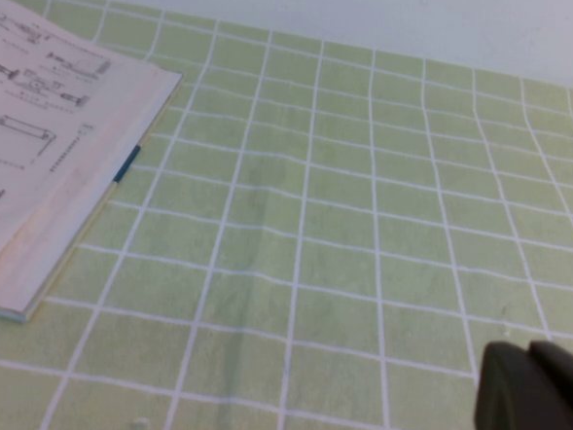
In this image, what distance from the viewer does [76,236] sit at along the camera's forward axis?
1.069 ft

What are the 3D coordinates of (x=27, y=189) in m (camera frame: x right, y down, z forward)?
(-0.148, -0.015, 0.340)

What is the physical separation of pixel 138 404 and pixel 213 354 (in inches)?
1.66

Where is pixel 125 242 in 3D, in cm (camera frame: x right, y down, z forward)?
(-9.0, 1.6, 33.1)

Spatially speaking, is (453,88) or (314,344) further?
(453,88)

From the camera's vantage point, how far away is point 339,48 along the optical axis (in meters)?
0.551

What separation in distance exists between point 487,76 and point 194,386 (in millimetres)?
431

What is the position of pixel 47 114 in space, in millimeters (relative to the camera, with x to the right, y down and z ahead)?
(-158, -66, 395)

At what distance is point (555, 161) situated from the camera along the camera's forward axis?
48.4cm

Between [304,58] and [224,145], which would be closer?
[224,145]

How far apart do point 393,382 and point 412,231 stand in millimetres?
121

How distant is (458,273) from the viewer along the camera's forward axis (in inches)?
14.18

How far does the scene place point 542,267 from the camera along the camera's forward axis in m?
0.380

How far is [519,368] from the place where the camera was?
0.101 metres

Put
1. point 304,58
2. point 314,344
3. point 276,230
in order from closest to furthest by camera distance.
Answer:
1. point 314,344
2. point 276,230
3. point 304,58

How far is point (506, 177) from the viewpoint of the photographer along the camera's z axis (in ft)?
1.484

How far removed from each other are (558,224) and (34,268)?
0.341 m

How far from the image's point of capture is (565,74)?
1.890 feet

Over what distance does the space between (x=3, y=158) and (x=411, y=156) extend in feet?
0.923

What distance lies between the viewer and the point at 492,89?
0.551 meters

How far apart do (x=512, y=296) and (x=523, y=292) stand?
1.0 centimetres

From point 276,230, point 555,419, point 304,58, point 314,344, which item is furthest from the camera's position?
point 304,58

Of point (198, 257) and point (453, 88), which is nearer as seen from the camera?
point (198, 257)
